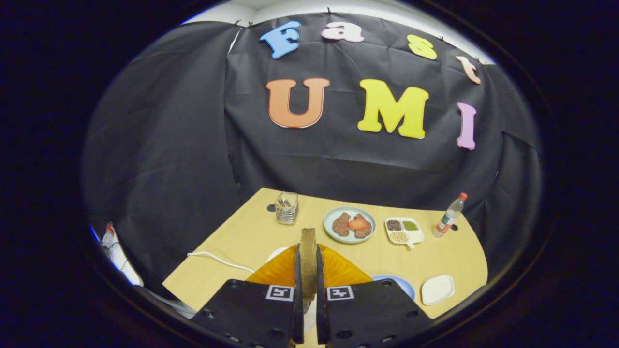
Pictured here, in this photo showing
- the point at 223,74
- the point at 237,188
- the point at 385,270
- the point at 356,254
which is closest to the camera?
the point at 385,270

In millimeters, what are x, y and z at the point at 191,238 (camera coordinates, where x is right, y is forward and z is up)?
(-717, 624, -409)

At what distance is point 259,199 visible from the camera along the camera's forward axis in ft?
2.365

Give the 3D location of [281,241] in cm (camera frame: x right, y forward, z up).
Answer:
(-10.9, 47.2, -24.8)

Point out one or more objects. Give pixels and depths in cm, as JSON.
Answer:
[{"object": "table", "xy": [242, 237], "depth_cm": 46.8}]

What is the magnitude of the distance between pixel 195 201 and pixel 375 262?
891mm

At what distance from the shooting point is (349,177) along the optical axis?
2.575 ft

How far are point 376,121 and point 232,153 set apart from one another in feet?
2.639

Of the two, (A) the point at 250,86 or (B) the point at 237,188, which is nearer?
(A) the point at 250,86

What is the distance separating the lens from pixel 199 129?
59.0 cm

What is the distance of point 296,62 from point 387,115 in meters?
0.575

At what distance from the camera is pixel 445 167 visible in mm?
636

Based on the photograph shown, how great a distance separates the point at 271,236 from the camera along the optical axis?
1.619 feet

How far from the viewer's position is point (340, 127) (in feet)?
2.319

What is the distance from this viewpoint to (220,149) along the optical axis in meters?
0.746

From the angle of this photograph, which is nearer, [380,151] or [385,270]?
[385,270]

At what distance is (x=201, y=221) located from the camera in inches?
27.42

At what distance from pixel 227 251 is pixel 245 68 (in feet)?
3.335
